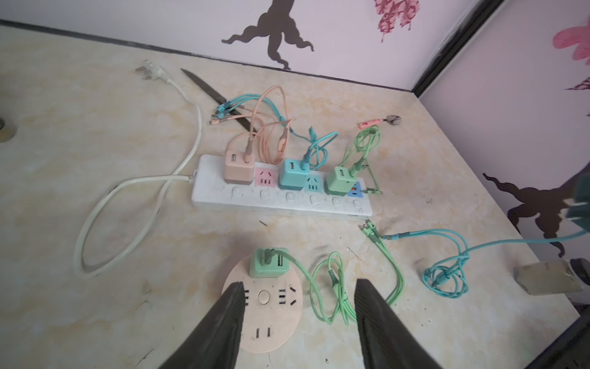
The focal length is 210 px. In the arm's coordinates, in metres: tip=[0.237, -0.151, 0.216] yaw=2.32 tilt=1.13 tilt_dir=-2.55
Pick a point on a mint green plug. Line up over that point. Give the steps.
Mint green plug: pixel (269, 265)
Going straight down, the gripper lands at: (248, 320)
Gap right in the picture: about 0.011 m
Gap up in the picture: about 0.044 m
Picture right, in the arm's axes = (cos(yaw), sin(yaw)) = (cos(2.32), sin(2.32)) = (-0.681, 0.732)
Picture up, in the arm's axes = (-sin(yaw), cos(yaw)) = (-0.732, -0.681)
Move = gap right * picture right + gap up * picture up = 0.011 * (-0.681, 0.732) + 0.044 * (-0.732, -0.681) = (-0.040, -0.022) m
New position = tip + move = (0.237, -0.151) + (-0.040, -0.022) = (0.197, -0.173) m
Distance to move = sqrt((-0.040)^2 + (-0.022)^2) = 0.046 m
Lined up before moving (within 0.02 m)? 0.046 >= 0.02, so no
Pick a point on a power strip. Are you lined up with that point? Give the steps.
Power strip: pixel (259, 196)
Going straight down, the gripper lands at: (248, 320)
Gap right in the picture: about -0.005 m, ignoring height (the point only appears right of the landing spot because of the viewpoint)
Gap up in the picture: about 0.149 m
Picture right, in the arm's axes = (cos(yaw), sin(yaw)) = (cos(2.32), sin(2.32)) = (-0.681, 0.732)
Picture up, in the arm's axes = (-sin(yaw), cos(yaw)) = (-0.732, -0.681)
Move = gap right * picture right + gap up * picture up = -0.005 * (-0.681, 0.732) + 0.149 * (-0.732, -0.681) = (-0.106, -0.105) m
New position = tip + move = (0.237, -0.151) + (-0.106, -0.105) = (0.131, -0.256) m
Distance to move = sqrt((-0.106)^2 + (-0.105)^2) = 0.149 m
Lined up (within 0.02 m)? 0.149 >= 0.02, so no
